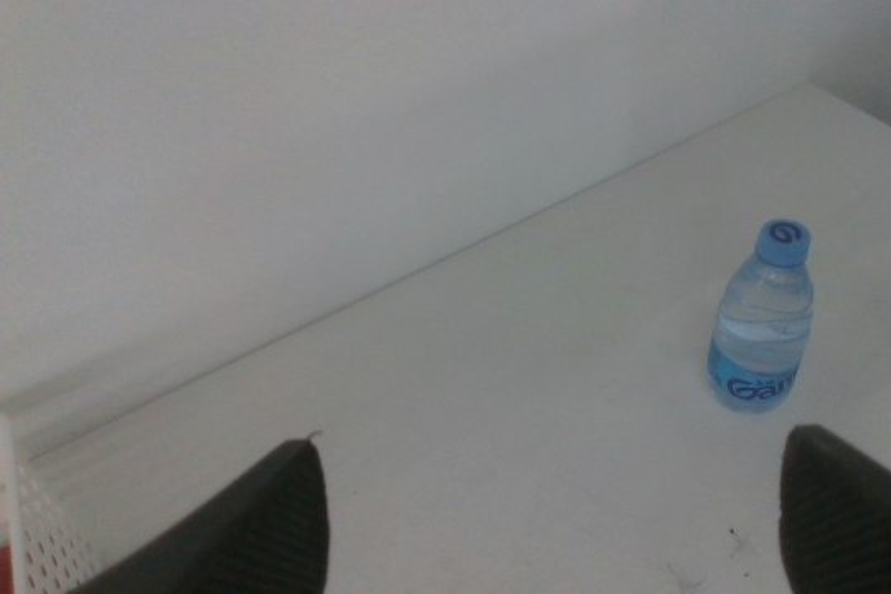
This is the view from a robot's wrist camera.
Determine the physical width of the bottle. A gripper closing on the bottle needs an opening of about 6.0 cm.
